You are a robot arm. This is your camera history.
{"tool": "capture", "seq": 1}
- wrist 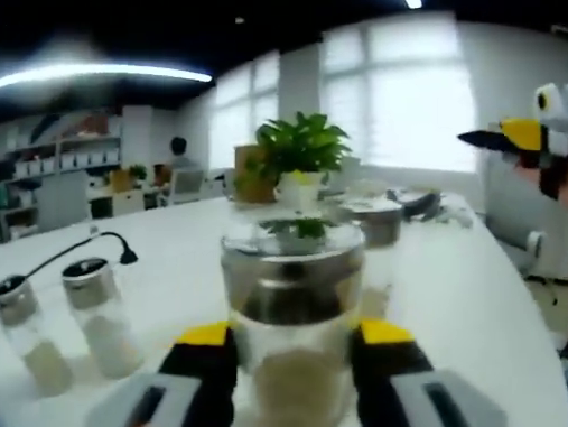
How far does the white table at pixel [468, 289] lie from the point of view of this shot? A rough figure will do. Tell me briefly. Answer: Its depth is about 22cm.
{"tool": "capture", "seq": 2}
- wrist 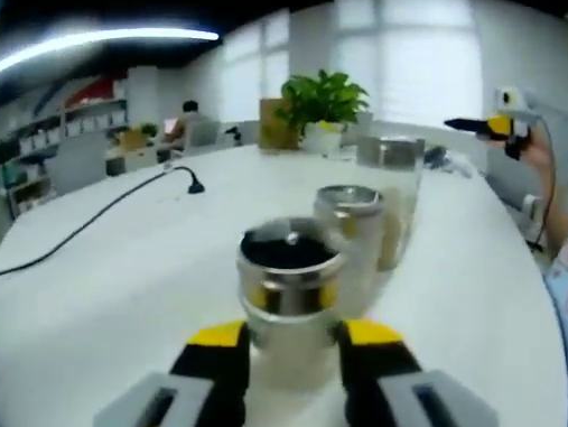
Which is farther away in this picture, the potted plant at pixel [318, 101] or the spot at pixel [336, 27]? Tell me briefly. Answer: The more distant is the spot at pixel [336, 27].
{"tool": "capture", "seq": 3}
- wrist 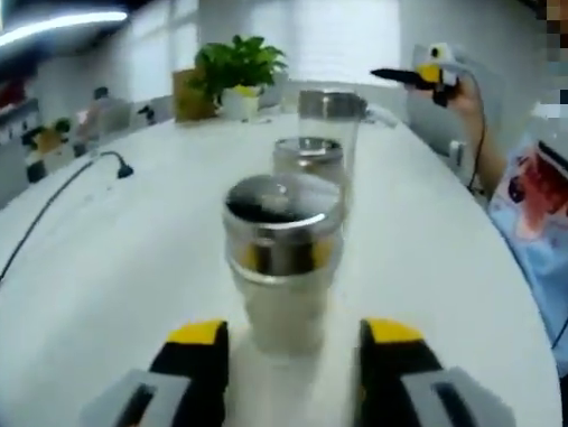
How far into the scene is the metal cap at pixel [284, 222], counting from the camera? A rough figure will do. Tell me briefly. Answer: The metal cap at pixel [284, 222] sits about 7cm away.
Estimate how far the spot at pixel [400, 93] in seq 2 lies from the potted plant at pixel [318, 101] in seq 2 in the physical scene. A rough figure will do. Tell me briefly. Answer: I get 172cm.
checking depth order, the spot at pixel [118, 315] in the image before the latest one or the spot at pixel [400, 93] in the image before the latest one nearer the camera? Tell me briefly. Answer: The spot at pixel [118, 315] in the image before the latest one, it seems.
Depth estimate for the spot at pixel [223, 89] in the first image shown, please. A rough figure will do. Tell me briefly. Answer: The camera is 368cm from the spot at pixel [223, 89] in the first image shown.
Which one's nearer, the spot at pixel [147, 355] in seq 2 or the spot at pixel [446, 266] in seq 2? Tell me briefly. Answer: It looks like the spot at pixel [147, 355] in seq 2 is nearer.
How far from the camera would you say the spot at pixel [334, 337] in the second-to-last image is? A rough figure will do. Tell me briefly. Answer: Roughly 10cm from the viewpoint.
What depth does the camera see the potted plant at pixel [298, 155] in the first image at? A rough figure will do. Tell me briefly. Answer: Depth: 84cm.
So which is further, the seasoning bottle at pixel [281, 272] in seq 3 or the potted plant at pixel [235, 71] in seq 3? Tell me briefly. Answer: The potted plant sits farther back.
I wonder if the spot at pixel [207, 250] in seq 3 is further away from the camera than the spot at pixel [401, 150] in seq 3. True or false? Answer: false
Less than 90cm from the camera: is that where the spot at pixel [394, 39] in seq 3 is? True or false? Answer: false
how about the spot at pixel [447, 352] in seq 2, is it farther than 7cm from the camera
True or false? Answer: true
